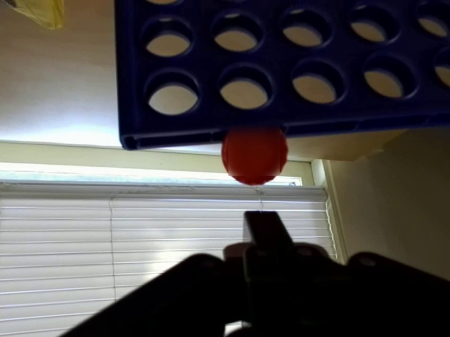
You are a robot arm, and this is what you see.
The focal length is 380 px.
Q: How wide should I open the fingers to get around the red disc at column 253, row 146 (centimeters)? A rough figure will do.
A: 3
